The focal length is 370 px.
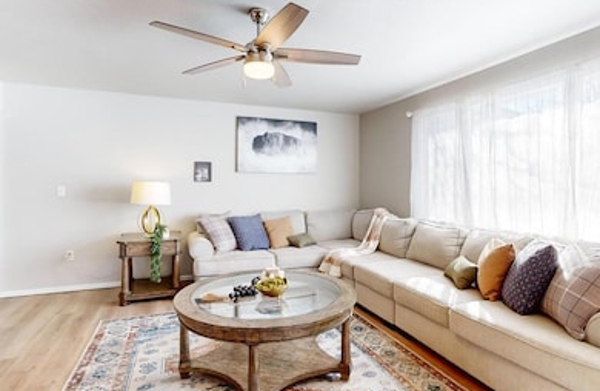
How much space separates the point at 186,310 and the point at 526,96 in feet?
9.74

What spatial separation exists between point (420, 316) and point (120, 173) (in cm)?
366

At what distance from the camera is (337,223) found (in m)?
4.97

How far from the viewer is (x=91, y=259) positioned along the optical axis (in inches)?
167

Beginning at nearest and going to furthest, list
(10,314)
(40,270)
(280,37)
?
(280,37) → (10,314) → (40,270)

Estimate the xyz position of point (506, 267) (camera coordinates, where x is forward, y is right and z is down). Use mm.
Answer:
(2330, 1360, 480)

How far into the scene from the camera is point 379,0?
87.9 inches

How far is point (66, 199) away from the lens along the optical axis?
418 centimetres

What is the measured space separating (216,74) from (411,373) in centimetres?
312

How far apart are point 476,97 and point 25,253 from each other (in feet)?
16.1

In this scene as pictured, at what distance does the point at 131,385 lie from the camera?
6.96 ft

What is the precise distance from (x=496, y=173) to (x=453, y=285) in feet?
3.86

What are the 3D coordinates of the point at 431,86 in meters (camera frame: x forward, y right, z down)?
(4.06, 1.44, -1.15)

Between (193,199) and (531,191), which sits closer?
(531,191)

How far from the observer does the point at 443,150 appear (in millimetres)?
3861

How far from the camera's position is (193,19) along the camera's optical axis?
2.46 metres

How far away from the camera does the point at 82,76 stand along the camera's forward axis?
3.77 m

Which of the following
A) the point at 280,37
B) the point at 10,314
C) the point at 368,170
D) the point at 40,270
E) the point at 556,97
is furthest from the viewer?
the point at 368,170

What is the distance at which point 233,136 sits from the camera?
487 cm

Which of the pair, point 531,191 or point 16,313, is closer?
point 531,191

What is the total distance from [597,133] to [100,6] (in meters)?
3.27

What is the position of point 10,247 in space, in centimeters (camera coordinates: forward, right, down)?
(397, -310, 58)
